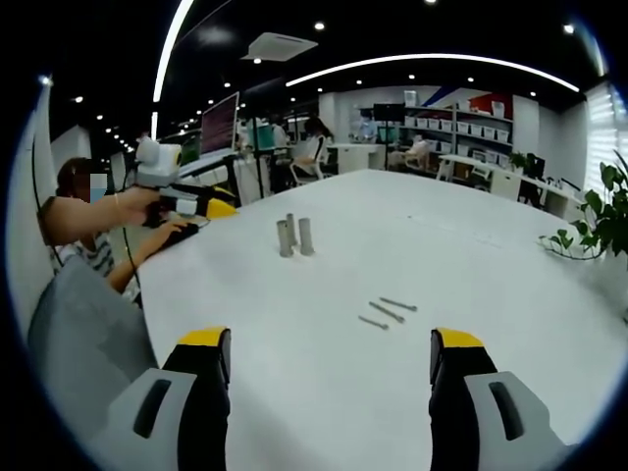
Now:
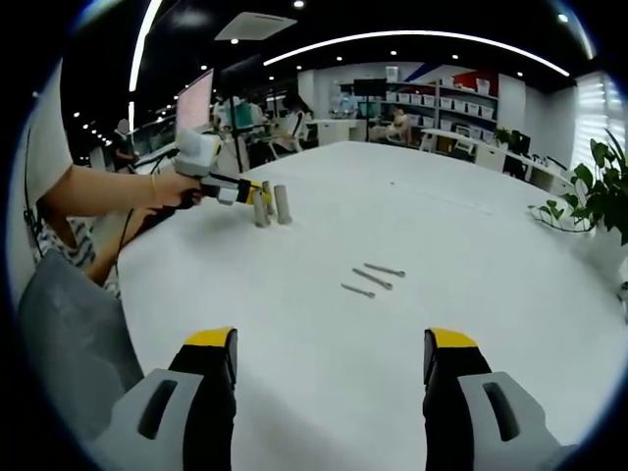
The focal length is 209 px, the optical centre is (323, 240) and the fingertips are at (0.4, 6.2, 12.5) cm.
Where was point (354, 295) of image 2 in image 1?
[368, 327]
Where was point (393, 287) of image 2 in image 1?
[406, 321]
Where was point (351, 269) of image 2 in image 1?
[367, 302]
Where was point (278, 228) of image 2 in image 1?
[300, 258]
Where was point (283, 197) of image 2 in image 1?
[306, 230]
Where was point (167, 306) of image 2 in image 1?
[190, 323]
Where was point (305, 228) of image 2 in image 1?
[325, 259]
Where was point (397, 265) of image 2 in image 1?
[410, 300]
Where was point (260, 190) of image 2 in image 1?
[285, 223]
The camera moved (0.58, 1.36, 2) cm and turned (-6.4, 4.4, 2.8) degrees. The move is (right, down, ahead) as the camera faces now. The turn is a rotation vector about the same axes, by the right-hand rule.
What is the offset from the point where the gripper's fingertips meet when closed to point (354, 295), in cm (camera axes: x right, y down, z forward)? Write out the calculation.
Match in image 1: (368, 327)
Lens distortion: small
Without the rotation = (368, 327) rotated by (6.4, -4.4, -2.8) degrees = (353, 298)
Parallax in y = 298 - 295 = 3 px, too small to triangulate
Estimated depth: about 21.5 cm
Right of the camera: about 3.3 cm
Down from the camera: about 5.9 cm
Offset = (right, down, depth) - fingertips = (3.3, 5.9, 21.5) - (0.4, 6.2, 12.5) = (2.9, -0.3, 9.0) cm
Between the fingers? no
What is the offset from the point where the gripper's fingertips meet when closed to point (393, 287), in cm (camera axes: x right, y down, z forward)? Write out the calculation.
Match in image 1: (406, 321)
Lens distortion: too large to triangulate
Estimated depth: about 21.8 cm
Right of the camera: about 7.8 cm
Down from the camera: about 5.3 cm
Offset = (right, down, depth) - fingertips = (7.8, 5.3, 21.8) - (0.4, 6.2, 12.5) = (7.4, -0.9, 9.3) cm
Between the fingers? no
